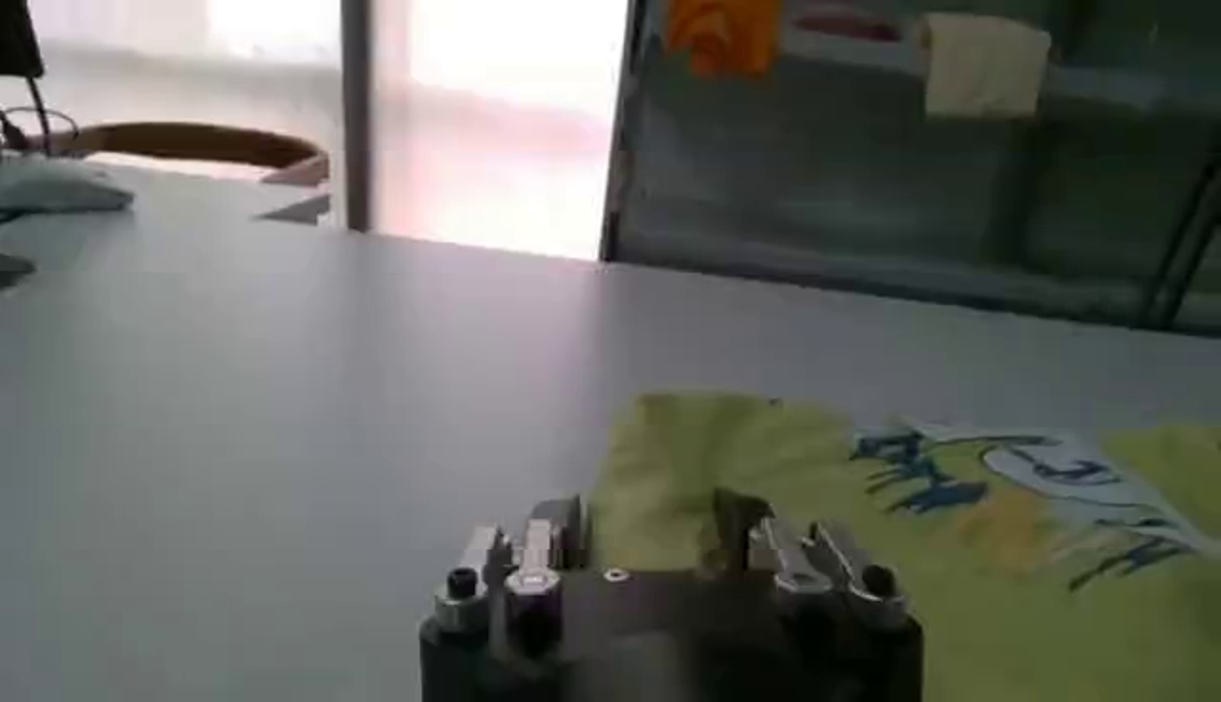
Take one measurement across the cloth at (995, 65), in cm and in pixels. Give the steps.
Actual span ≈ 19.5 cm
Edges: (930, 64), (1044, 67)
Span in pixels = √((1044 − 930)² + (67 − 64)²) = 114 px
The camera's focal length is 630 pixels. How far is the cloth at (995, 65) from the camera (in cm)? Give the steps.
Depth = focal length × actual span ÷ span in pixels = 630 × 19.5 ÷ 114 = 107.8 cm
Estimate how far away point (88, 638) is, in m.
0.164
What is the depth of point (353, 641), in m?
0.174
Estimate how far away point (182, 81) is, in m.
1.671
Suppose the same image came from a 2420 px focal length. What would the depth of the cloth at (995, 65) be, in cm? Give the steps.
Depth = focal length × actual span ÷ span in pixels = 2420 × 19.5 ÷ 114 = 413.9 cm
